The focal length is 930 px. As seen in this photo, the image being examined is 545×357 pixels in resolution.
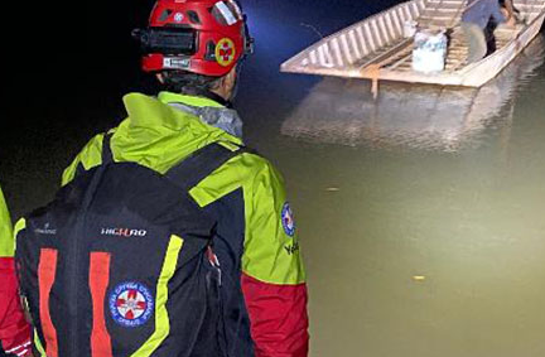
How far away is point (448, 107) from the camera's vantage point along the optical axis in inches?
400

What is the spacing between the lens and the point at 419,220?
7.32m

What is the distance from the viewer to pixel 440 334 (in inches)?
225

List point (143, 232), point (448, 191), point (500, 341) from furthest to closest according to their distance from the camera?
point (448, 191), point (500, 341), point (143, 232)

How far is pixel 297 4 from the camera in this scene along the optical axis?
17.4 meters

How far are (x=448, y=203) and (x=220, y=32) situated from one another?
559cm

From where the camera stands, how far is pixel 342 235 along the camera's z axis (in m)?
7.07

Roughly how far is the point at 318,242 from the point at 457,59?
215 inches

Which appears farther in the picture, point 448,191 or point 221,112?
point 448,191

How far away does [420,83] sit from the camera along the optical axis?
1083 centimetres

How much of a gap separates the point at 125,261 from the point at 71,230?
138mm

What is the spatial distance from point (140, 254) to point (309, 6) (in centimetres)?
1555

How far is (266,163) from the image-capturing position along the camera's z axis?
2155 millimetres

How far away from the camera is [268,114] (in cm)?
1025

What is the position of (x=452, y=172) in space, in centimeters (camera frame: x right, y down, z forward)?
(159, -6, 837)

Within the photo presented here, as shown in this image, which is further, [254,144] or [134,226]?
[254,144]

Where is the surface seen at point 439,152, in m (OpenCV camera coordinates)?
(1.56, -0.25, 8.85)

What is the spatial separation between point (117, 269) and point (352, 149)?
7104 millimetres

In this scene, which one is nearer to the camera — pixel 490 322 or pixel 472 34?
pixel 490 322

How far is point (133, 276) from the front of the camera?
195 centimetres

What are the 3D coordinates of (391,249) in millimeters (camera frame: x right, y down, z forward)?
(853, 503, 6811)

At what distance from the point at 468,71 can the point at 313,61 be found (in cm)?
173

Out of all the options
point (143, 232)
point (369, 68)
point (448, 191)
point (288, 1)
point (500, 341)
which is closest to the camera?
point (143, 232)
